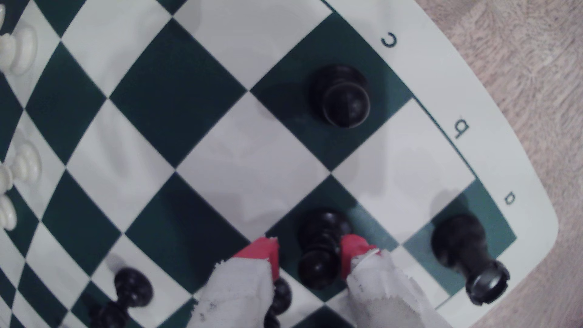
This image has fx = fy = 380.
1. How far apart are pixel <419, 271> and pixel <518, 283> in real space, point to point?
About 5.3cm.
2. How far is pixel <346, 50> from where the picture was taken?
Its depth is about 11.0cm.
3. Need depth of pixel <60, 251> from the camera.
Around 13.3cm.
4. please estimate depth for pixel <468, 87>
11.2cm.
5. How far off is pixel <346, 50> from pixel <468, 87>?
Somewhere around 4.3cm.
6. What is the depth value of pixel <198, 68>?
The depth is 11.2cm.
